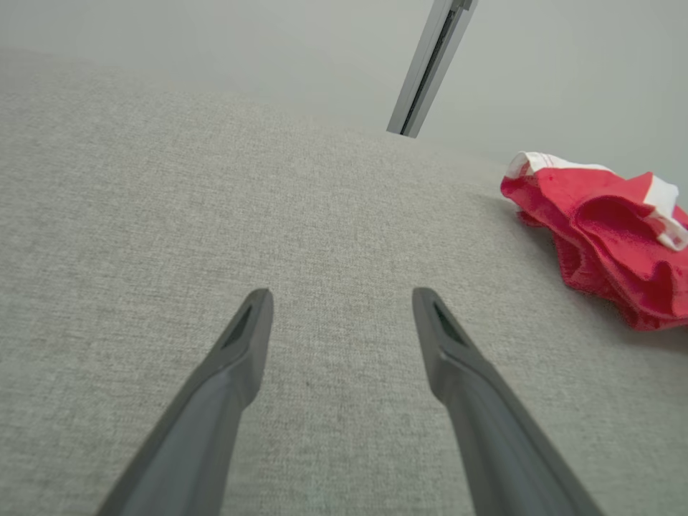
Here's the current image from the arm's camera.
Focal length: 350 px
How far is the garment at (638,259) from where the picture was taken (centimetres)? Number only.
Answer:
19.9
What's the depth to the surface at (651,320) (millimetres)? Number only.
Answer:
197
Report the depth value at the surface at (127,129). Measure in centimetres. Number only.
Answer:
23.3
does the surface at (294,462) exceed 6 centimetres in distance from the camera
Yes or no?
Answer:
yes
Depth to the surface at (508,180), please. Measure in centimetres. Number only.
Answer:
26.8
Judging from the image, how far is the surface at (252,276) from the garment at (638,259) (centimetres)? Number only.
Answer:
21.9
